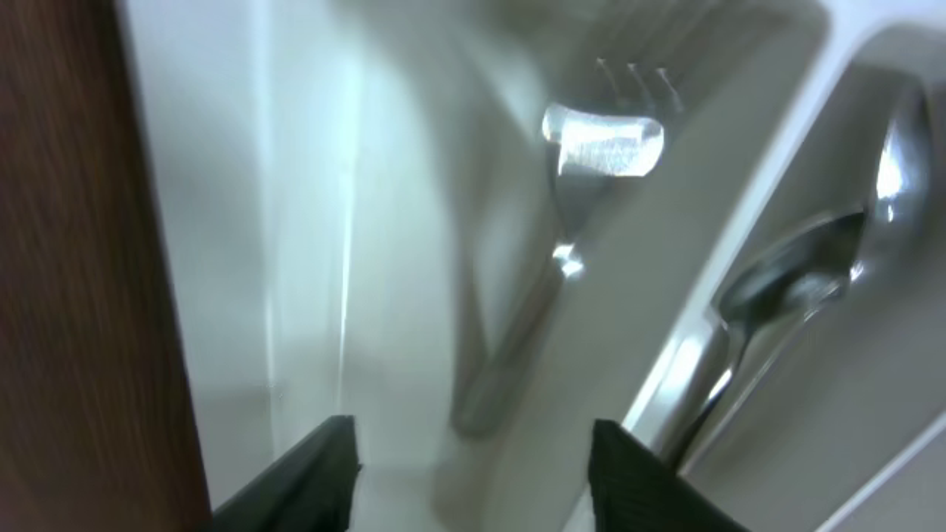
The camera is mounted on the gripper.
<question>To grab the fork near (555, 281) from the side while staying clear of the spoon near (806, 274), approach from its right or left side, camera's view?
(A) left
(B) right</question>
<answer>A</answer>
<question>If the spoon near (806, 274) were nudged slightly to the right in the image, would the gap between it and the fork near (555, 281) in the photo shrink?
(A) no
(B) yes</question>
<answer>A</answer>
